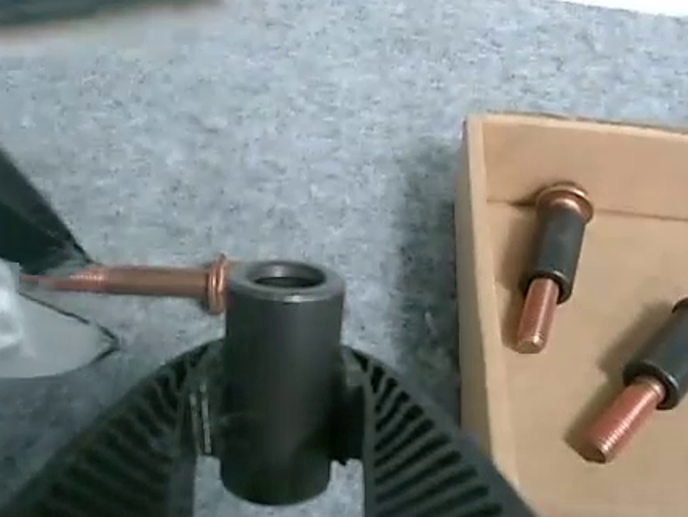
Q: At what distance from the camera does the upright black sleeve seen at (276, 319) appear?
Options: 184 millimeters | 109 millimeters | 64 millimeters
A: 109 millimeters
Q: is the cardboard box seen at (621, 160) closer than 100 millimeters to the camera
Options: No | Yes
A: No
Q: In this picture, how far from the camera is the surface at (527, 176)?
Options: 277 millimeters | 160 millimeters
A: 277 millimeters
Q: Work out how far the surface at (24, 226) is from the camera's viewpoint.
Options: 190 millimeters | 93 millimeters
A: 190 millimeters
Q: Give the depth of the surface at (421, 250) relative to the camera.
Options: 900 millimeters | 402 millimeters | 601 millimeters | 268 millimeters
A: 268 millimeters
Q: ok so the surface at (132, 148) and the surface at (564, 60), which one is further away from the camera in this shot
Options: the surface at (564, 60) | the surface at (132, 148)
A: the surface at (564, 60)
